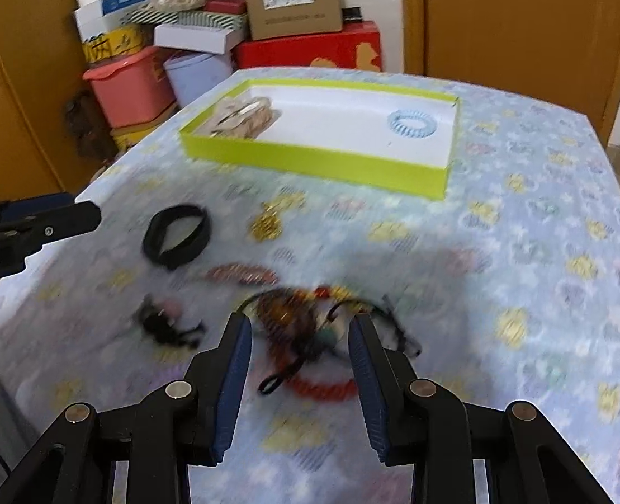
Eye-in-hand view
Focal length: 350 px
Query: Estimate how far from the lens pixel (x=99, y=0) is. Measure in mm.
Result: Depth: 604 millimetres.
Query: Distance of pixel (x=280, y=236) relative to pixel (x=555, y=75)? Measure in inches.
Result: It's about 47.2 inches.
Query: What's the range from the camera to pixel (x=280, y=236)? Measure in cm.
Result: The camera is 26.1 centimetres from pixel (x=280, y=236).
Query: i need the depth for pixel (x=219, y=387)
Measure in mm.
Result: 79 millimetres, roughly.
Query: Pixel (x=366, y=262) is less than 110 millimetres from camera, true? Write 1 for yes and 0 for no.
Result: 0
